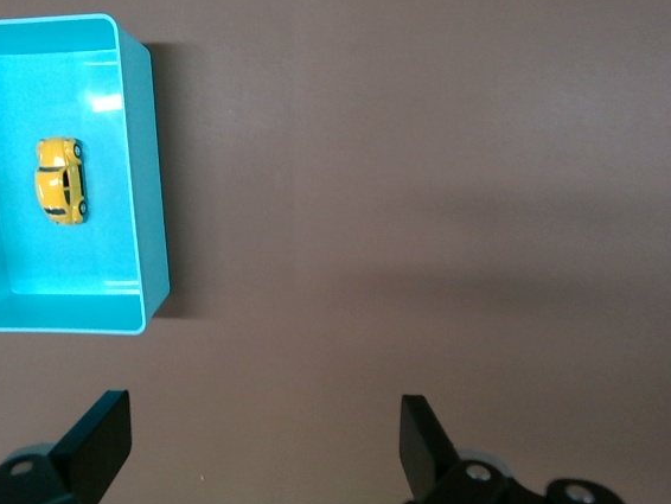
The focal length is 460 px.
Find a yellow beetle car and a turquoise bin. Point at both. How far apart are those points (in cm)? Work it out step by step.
Yellow beetle car: pixel (59, 180), depth: about 53.8 cm
Turquoise bin: pixel (146, 171), depth: about 50.8 cm
Difference across the image: about 11.3 cm
Depth difference = 53.8 - 50.8 = 3.0 cm
Total distance = sqrt(difference across the image^2 + depth difference^2) = sqrt(11.3^2 + 3.0^2) = 11.7 cm
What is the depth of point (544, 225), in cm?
52.7
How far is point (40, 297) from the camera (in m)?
0.59
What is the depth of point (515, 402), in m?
0.58
